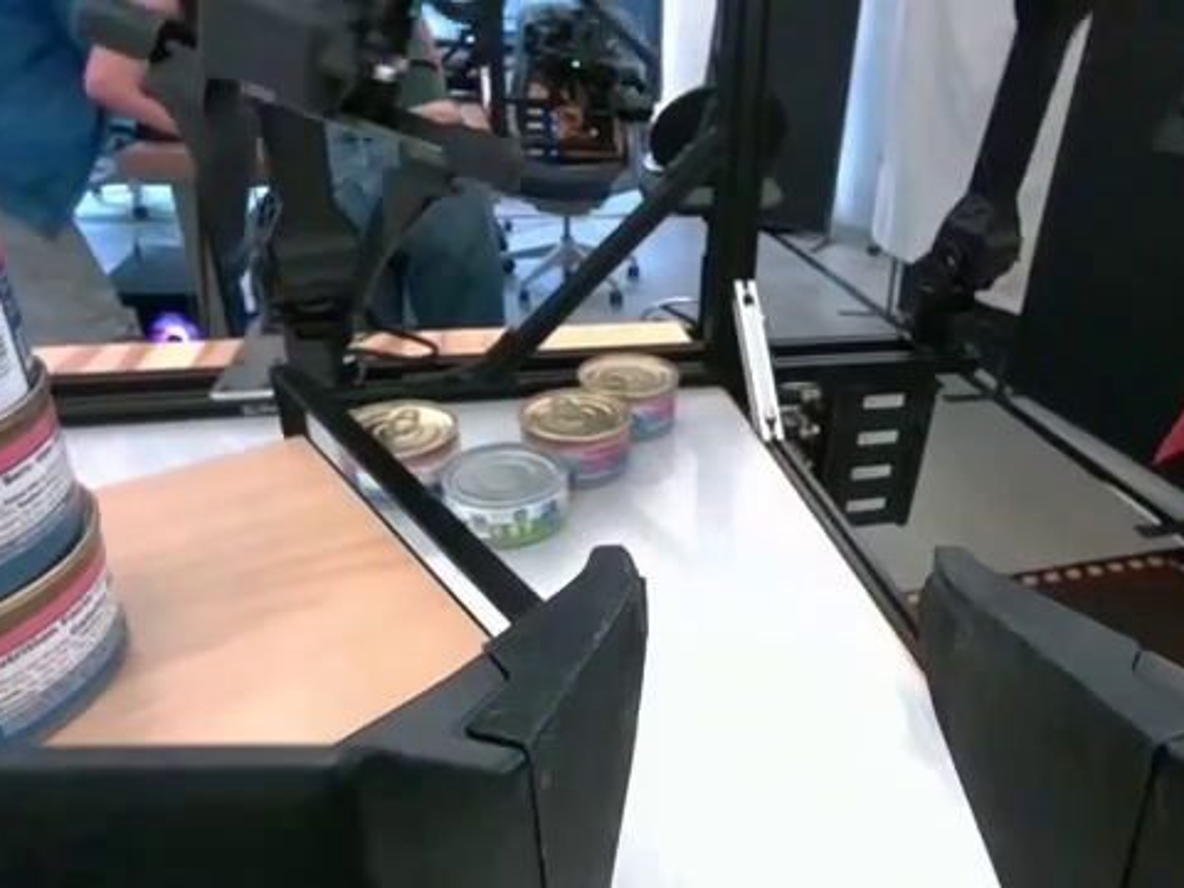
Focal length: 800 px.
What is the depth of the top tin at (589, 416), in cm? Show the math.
Real size: about 8.4 cm
Endpoints: (521, 416), (630, 416)
Apparent size = 630 - 521 = 109 px
Distance from the camera = focal length * real size / apparent size = 800 * 8.4 / 109 = 61.7 cm
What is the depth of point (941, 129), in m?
3.295
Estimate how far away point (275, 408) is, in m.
0.677
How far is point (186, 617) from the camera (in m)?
0.246
